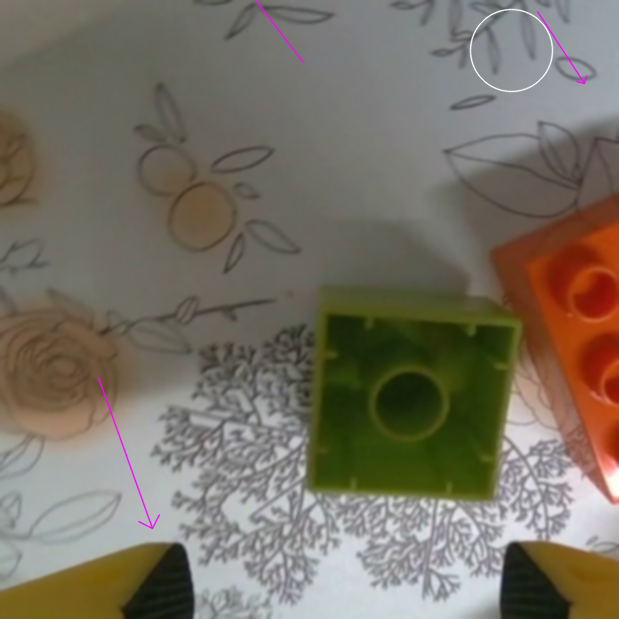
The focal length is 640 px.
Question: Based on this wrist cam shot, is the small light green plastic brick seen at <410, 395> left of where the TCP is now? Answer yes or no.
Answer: no

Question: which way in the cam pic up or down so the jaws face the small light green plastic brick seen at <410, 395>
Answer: up

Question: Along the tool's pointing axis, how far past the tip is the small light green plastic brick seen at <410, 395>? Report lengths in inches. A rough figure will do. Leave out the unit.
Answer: 1

